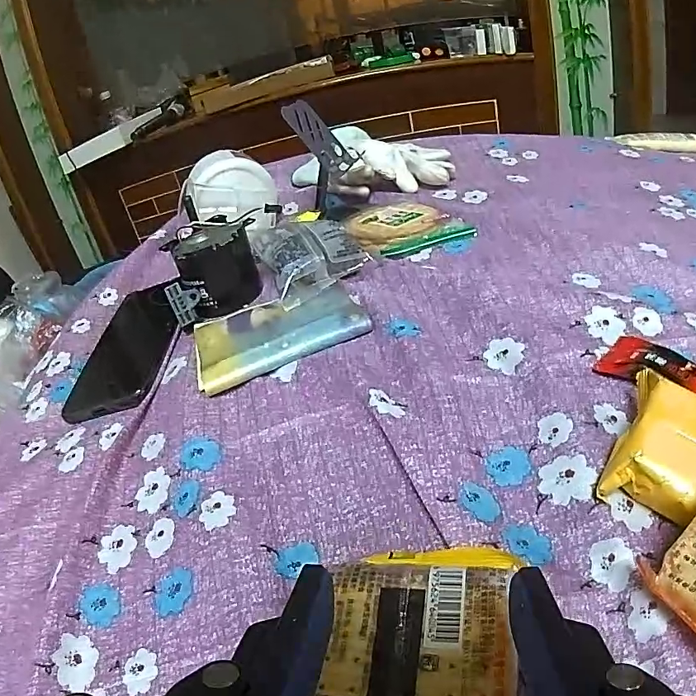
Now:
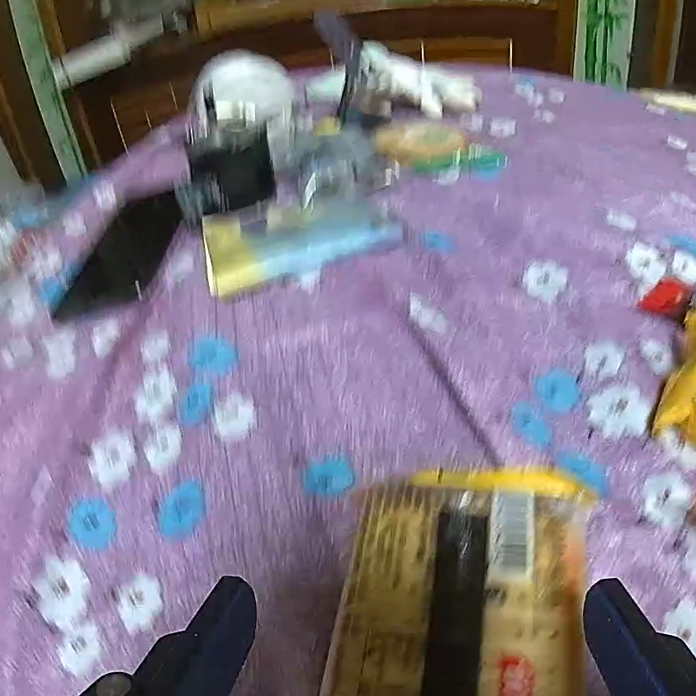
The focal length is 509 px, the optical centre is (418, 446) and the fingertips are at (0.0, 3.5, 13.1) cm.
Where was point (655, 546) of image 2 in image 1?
[599, 608]
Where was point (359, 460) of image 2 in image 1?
[324, 544]
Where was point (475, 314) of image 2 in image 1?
[434, 395]
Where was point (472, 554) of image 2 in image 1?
[409, 627]
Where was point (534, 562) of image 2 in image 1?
[466, 632]
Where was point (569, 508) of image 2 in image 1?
[501, 581]
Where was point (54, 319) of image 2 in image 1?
[64, 416]
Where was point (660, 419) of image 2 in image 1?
[603, 484]
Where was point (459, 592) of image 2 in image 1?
[396, 661]
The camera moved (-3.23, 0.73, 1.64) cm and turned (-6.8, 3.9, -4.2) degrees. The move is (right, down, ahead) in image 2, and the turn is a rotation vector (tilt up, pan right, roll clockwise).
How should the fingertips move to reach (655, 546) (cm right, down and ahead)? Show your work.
Same point in image 1: (599, 608)
Lens distortion: too large to triangulate
Estimated depth ≈ 15.3 cm
Right of the camera ≈ 7.8 cm
Down from the camera ≈ 3.3 cm
Offset = (right, down, depth) - fingertips = (7.8, 3.3, 15.3) - (0.0, 3.5, 13.1) = (7.8, -0.2, 2.2) cm
Between the fingers? no
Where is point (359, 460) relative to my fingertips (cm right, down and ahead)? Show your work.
Same point in image 1: (324, 544)
Lens distortion: small
Corrected for the turn = (324, 544) rotated by (6.8, -3.9, 4.2) degrees = (285, 475)
Parallax in x = 285 - 359 = -74 px
Pixels from centre = 285 - 418 = -133 px
Depth = (focal length · move right - pixels from centre · move ahead) / parallax = (509 · (-3.23) - (-133) · 1.64) / (-74) = (-1644.07 - (-218.12)) / (-74) = -1425.95 / (-74) = 19.3 cm
Right of the camera = (x - centre x) · depth / focal length = (359 - 418) · 19.3 / 509 = -2.2 cm
Down from the camera = (y - centre y) · depth / focal length = (460 - 446) · 19.3 / 509 = 0.5 cm
Offset = (right, down, depth) - fingertips = (-2.2, 0.5, 19.3) - (0.0, 3.5, 13.1) = (-2.2, -3.0, 6.2) cm
Between the fingers? no
